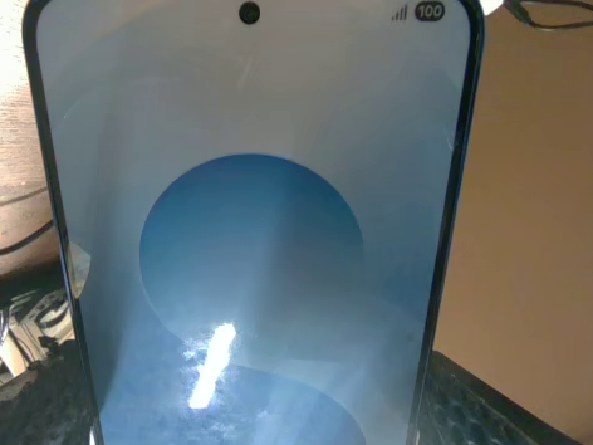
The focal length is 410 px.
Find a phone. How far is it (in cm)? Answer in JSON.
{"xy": [253, 123], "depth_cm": 7.5}
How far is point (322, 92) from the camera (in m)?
0.073
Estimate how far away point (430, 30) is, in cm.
6.9
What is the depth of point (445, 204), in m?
0.080
